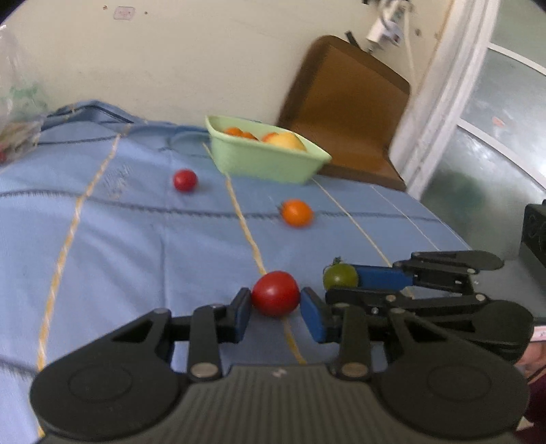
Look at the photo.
Q1. The spot at pixel column 159, row 126 — depth? [inches] Answer in a sentence.
A1. I'd estimate 14.5in.

Q2. Which object has the greater depth, the spot at pixel column 421, row 47 or the spot at pixel column 157, row 59? Tell me briefly.
A2. Probably the spot at pixel column 421, row 47.

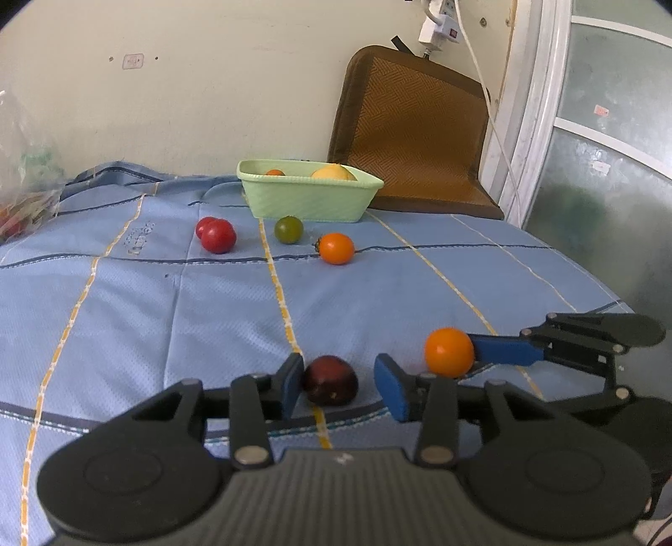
Q3. The spot at pixel column 310, row 71 — depth? [inches] Answer in a sentence.
A3. I'd estimate 16.2in.

Q4. Which object has the greater depth, the spot at pixel column 266, row 200 or the spot at pixel column 244, row 353? Tell me briefly.
A4. Probably the spot at pixel column 266, row 200.

